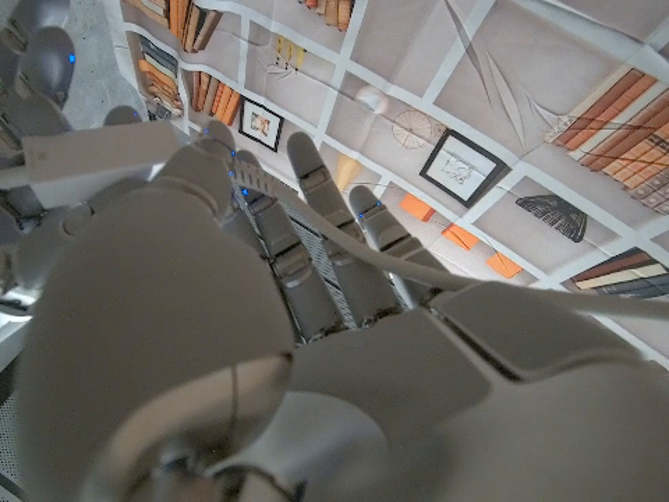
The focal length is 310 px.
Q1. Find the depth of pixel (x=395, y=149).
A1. Roughly 0.590 m

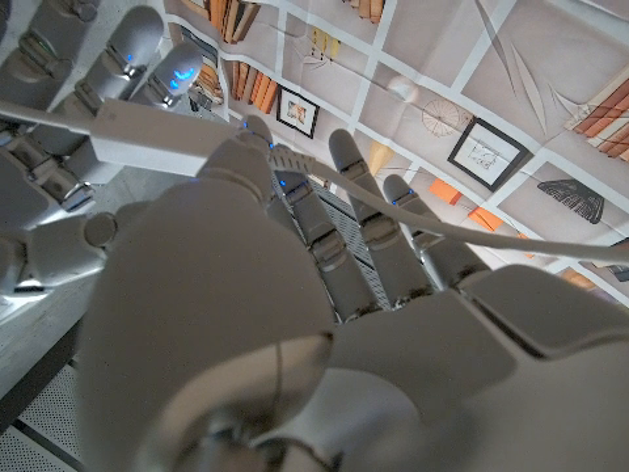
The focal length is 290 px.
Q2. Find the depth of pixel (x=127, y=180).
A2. Roughly 1.033 m

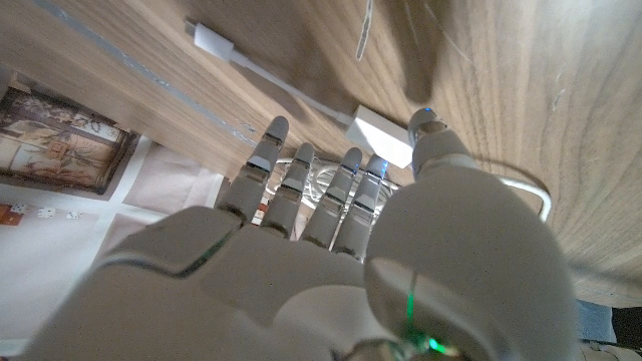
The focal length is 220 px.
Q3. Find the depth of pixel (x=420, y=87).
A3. Roughly 0.127 m

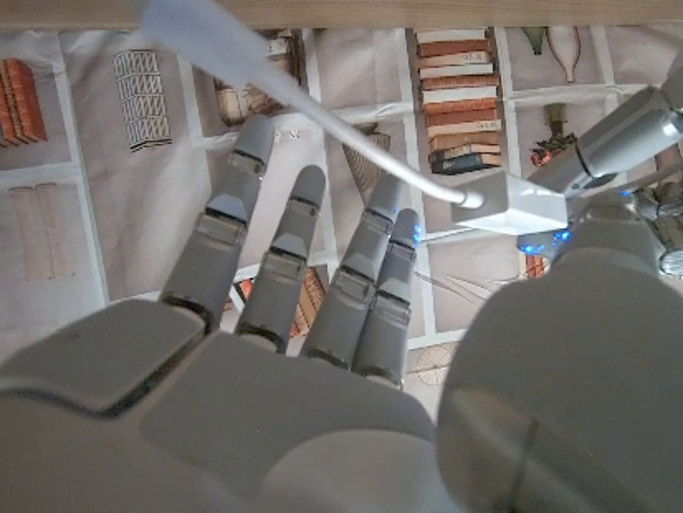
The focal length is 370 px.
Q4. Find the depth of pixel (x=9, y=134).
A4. Roughly 0.546 m

